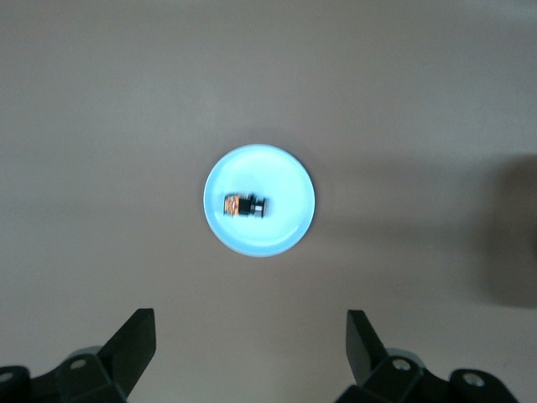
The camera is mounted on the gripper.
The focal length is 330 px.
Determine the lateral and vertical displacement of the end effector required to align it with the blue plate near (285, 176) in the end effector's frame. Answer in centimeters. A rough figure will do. Right by 3 centimeters; up by 8 centimeters
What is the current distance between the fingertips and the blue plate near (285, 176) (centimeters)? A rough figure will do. Approx. 39 centimeters
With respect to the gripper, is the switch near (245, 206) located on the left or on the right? Left
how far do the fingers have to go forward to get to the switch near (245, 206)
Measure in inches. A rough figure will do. Approx. 15 inches
